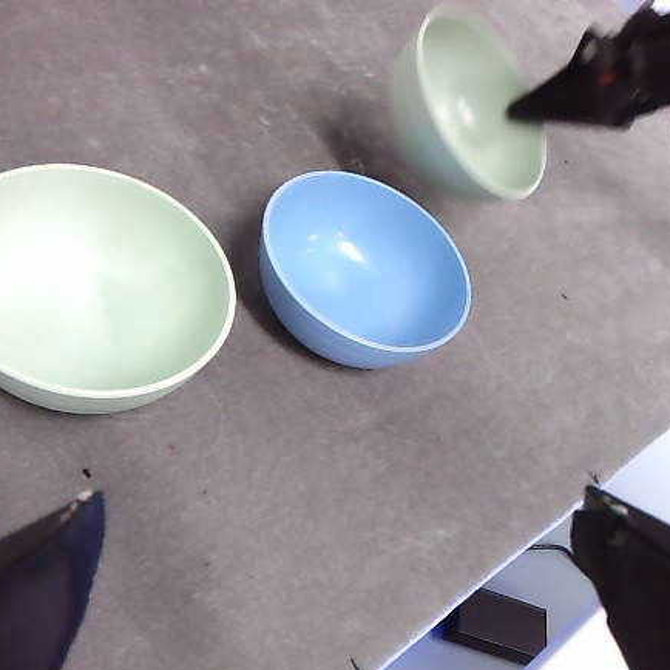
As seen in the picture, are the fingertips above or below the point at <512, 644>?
above
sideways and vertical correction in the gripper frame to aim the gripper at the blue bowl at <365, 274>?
1.5 centimeters to the right; 3.2 centimeters down
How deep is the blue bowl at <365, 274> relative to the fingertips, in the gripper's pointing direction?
approximately 35.3 centimeters
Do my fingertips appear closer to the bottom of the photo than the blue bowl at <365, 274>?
yes
